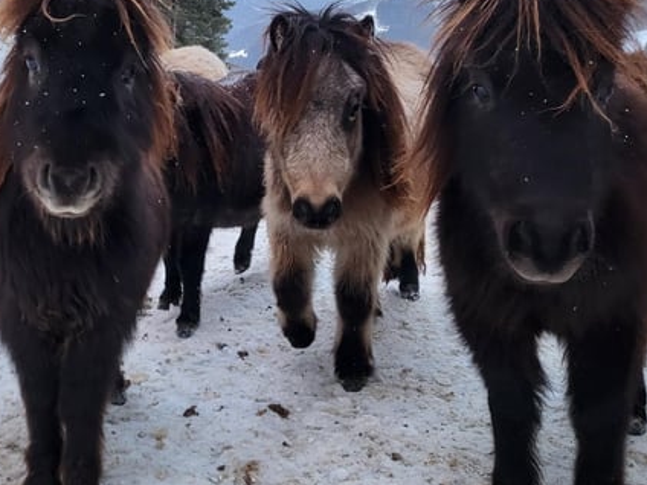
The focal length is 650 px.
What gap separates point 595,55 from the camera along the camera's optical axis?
2347 mm

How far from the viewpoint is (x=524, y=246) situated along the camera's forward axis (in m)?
2.17

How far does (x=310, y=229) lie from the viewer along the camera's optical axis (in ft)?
11.0

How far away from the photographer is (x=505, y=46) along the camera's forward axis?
92.0 inches

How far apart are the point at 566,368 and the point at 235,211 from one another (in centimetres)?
314

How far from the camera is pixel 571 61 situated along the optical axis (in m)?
2.25

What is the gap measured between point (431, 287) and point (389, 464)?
3282 mm

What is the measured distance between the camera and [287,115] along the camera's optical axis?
354 centimetres

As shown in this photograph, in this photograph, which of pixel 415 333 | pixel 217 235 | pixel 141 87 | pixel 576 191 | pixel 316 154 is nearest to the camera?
pixel 576 191

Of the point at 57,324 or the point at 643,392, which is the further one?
the point at 643,392

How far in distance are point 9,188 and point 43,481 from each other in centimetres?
117

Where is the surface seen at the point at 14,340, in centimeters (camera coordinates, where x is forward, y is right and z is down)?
(251, -124, 40)

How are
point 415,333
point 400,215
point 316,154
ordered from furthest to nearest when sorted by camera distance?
point 415,333, point 400,215, point 316,154

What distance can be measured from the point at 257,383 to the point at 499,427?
1621 millimetres

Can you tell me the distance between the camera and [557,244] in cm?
213

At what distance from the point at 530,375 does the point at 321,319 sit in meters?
2.68

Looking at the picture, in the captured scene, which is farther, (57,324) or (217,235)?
(217,235)

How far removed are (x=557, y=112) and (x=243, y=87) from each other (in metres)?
3.90

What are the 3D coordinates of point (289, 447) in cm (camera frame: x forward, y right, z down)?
(323, -18, 97)

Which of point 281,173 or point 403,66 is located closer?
point 281,173

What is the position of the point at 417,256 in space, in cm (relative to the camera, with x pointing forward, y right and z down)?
(603, 80, 11)

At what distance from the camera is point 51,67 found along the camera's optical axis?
7.44ft

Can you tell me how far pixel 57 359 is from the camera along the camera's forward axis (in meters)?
2.58
